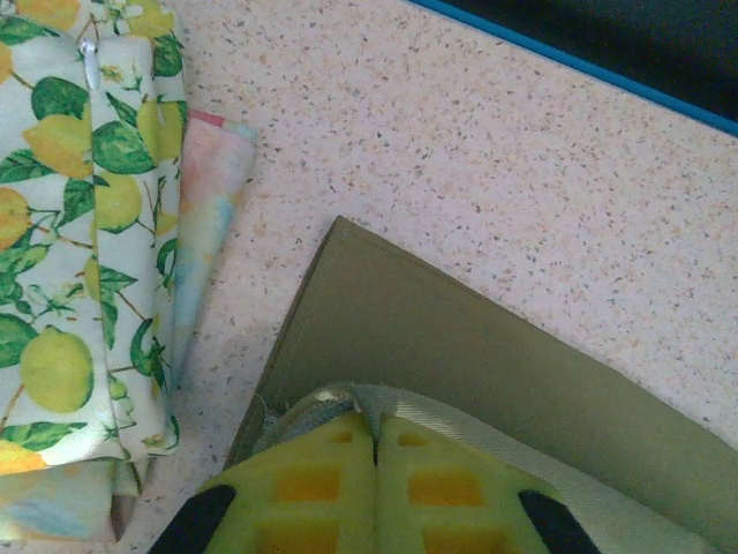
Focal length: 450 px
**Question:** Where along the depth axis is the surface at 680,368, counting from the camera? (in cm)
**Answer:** 25.5 centimeters or so.

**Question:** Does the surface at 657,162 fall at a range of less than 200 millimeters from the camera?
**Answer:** no

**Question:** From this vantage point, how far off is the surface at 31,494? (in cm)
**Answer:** The camera is 15.7 centimeters from the surface at 31,494.

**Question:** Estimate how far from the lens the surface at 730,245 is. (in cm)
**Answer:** Somewhere near 27.7 centimeters.

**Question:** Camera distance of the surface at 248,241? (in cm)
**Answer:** About 21.1 centimeters from the camera.

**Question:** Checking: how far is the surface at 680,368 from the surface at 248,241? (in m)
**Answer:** Close to 0.250 meters.

